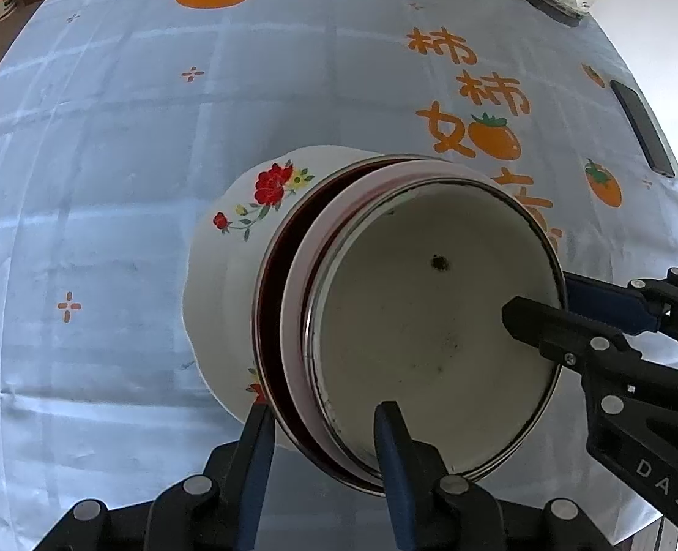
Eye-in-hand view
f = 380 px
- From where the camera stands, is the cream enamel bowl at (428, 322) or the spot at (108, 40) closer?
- The cream enamel bowl at (428, 322).
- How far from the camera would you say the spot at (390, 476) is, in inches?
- Approx. 3.5 inches.
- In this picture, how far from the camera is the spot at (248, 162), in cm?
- Approx. 26.2 centimetres.
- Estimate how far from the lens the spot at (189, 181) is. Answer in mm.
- Approx. 251 millimetres.
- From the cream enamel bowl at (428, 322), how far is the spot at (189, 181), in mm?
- Approx. 193 millimetres.
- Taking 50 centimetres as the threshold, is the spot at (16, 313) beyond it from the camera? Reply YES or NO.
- NO.
